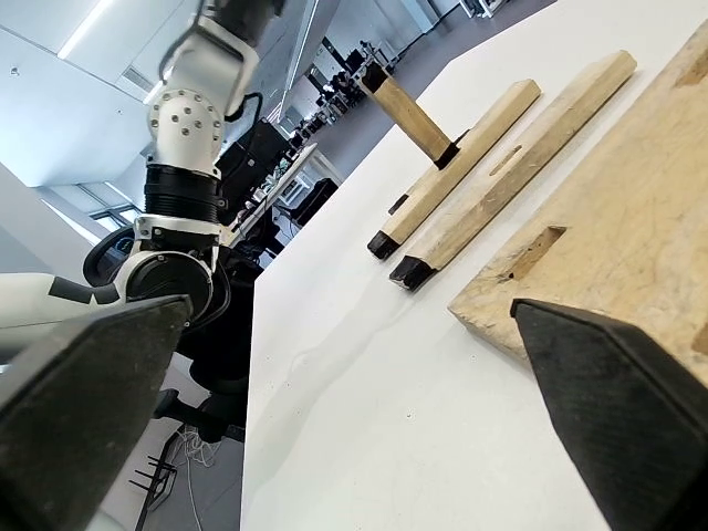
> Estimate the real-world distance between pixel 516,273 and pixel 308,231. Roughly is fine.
~63 centimeters
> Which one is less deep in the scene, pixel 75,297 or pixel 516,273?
pixel 516,273
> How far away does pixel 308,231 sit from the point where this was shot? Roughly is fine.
~76 centimeters
